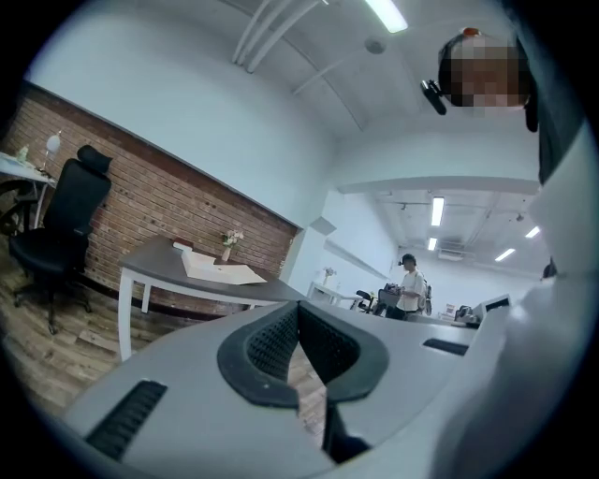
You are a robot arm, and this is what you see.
Q1. From the paper @ (224, 273), how far is the point at (403, 141), in metres?
A1. approximately 2.3 metres

Q2. farther from camera: the paper @ (224, 273) than the point at (422, 228)?
A2. no

Q3. How long would a straight line from the point at (328, 165) to the point at (422, 228) be, in metres?
A3. approximately 4.0 metres

